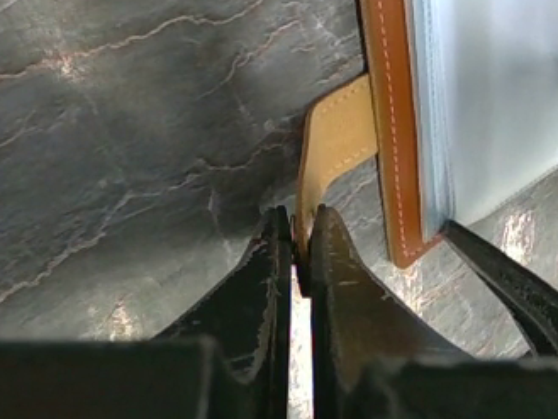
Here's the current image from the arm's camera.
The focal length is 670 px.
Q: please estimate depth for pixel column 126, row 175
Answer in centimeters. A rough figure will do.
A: Estimated at 13 centimeters.
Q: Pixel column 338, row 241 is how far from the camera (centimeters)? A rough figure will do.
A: 12 centimeters from the camera.
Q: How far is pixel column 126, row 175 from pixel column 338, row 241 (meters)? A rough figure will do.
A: Just about 0.04 meters.
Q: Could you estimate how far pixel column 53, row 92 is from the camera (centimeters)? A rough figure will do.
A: It's about 11 centimeters away.
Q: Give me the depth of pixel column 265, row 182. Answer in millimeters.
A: It's about 148 millimeters away.
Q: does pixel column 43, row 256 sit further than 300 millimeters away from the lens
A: No
